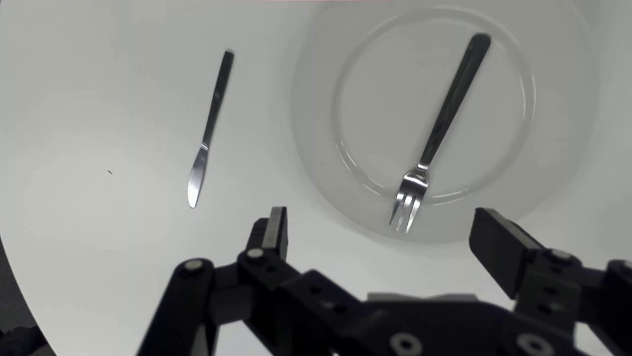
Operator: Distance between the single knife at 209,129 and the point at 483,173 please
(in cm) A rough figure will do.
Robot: 30
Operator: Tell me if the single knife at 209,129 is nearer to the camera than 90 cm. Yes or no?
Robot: yes
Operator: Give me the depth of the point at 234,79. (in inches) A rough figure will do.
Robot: 14
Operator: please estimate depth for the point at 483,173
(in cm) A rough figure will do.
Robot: 33
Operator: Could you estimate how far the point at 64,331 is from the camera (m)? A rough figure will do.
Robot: 0.63
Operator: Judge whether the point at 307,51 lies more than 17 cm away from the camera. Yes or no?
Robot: yes
